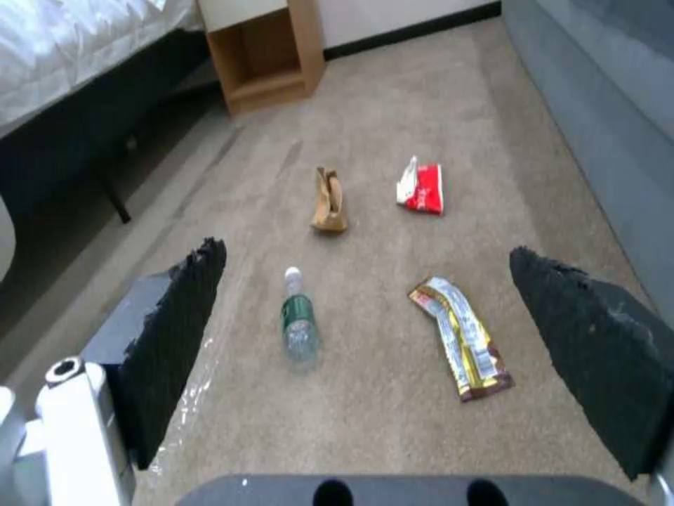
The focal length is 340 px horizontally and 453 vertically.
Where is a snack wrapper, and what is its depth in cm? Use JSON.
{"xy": [460, 338], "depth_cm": 51.2}
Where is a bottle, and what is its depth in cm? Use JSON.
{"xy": [299, 327], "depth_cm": 55.8}
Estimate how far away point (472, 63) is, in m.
1.260
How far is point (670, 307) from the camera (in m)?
0.447
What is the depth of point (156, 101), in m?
1.275
